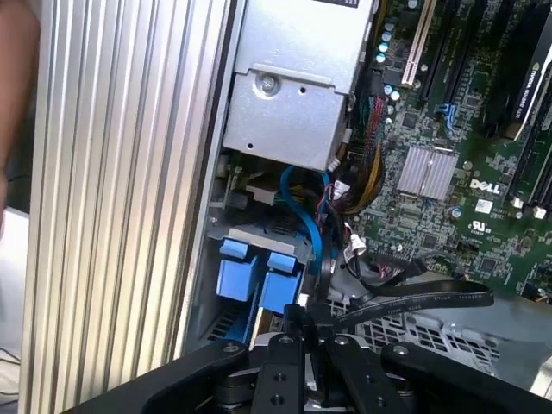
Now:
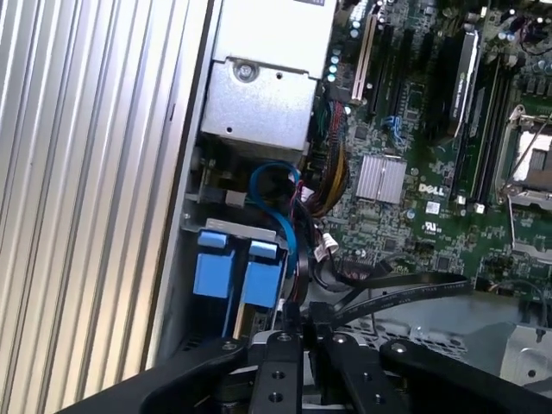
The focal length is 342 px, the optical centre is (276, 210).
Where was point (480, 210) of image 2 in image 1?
[540, 215]
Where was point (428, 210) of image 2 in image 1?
[478, 209]
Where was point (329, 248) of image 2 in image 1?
[356, 250]
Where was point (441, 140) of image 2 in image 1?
[498, 139]
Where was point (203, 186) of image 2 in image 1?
[229, 192]
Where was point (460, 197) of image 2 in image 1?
[517, 199]
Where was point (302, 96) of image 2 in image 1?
[327, 112]
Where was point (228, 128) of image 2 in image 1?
[250, 145]
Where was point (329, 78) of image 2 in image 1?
[379, 58]
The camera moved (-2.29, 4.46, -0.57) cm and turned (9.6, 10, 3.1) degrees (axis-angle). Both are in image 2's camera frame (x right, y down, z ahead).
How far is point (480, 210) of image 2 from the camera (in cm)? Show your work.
In image 1: (540, 215)
Lens distortion: small
With the camera's turn undone = (540, 215) rotated by (-9.6, -10, -3.1) degrees = (459, 258)
Parallax in y = 258 - 210 = 48 px
Pixels from centre = 258 - 210 = 48 px
Depth = (focal length × move down - pixels from centre × move ahead) / parallax = (342 × 4.46 - 48 × (-0.57)) / 48 = (1525.32 - (-27.36)) / 48 = 1552.68 / 48 = 32.3 cm
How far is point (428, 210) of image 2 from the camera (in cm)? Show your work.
In image 1: (478, 209)
Lens distortion: small
With the camera's turn undone = (478, 209) rotated by (-9.6, -10, -3.1) degrees = (407, 256)
Parallax in y = 256 - 210 = 46 px
Pixels from centre = 256 - 210 = 46 px
Depth = (focal length × move down - pixels from centre × move ahead) / parallax = (342 × 4.46 - 46 × (-0.57)) / 46 = (1525.32 - (-26.22)) / 46 = 1551.54 / 46 = 33.7 cm
